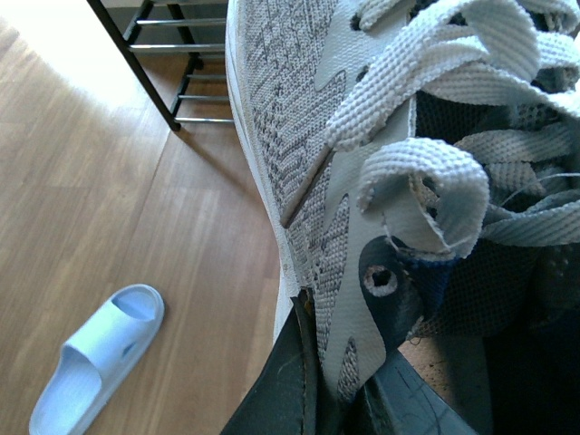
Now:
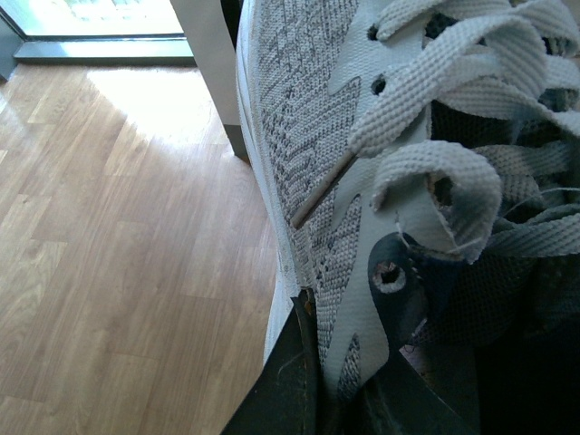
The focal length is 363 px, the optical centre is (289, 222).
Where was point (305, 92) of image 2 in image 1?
moved
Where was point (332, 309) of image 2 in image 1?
on the gripper
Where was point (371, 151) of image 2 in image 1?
moved
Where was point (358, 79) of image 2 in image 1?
moved
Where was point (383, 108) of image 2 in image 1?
moved
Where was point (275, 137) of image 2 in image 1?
moved
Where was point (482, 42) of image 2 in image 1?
moved
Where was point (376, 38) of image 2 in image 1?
moved
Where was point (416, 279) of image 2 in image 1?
on the gripper
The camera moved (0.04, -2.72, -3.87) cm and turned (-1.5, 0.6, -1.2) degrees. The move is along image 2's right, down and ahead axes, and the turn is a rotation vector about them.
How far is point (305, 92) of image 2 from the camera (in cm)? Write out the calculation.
Match in image 1: it moved, so can't triangulate
Depth ≈ 9.1 cm
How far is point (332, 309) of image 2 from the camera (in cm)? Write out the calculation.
Match in image 1: it moves with the camera, so can't triangulate
Depth ≈ 7.0 cm
